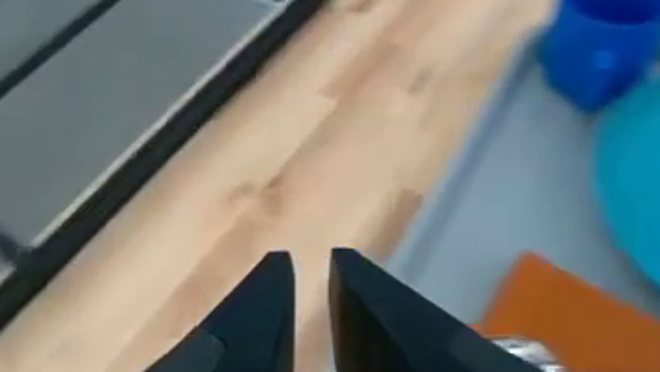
[INFO] shallower of the spot at <141, 113> and the spot at <574, 329>: The spot at <574, 329>.
[INFO] the spot at <328, 32> depth: 63.2 cm.
[INFO] camera range to the spot at <206, 19>: 206.2 cm.
[INFO] the spot at <601, 262> z-depth: 45.8 cm.
